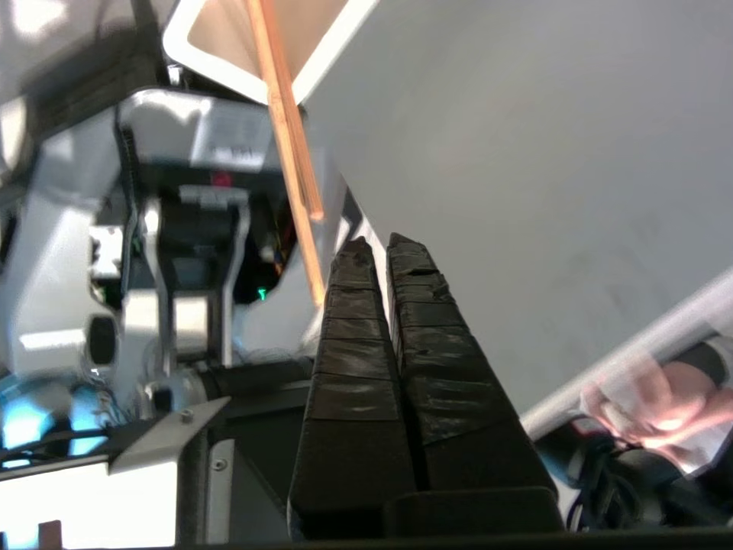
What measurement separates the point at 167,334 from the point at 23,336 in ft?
0.736

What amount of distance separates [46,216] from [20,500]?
0.427 metres

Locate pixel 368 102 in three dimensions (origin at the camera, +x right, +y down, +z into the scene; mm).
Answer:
(0, -120, 348)

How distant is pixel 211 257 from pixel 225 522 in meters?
0.479

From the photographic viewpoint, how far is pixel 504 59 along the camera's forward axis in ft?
0.901

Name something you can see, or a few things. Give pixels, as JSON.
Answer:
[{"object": "chopsticks", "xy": [285, 137]}]

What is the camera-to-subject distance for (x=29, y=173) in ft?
1.962

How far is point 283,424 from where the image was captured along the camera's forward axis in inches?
16.79

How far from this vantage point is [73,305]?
75.1 centimetres

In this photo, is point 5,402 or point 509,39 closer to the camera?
point 509,39

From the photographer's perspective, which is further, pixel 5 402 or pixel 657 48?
pixel 5 402

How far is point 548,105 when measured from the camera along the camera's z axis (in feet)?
0.828

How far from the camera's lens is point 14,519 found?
0.330 m

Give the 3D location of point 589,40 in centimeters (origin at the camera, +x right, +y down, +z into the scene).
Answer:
(10.6, -11.2, 24.3)

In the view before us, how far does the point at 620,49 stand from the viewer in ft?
0.763

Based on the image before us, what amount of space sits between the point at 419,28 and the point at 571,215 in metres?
0.170

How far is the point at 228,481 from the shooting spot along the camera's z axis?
0.404 metres

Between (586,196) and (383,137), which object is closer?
(586,196)
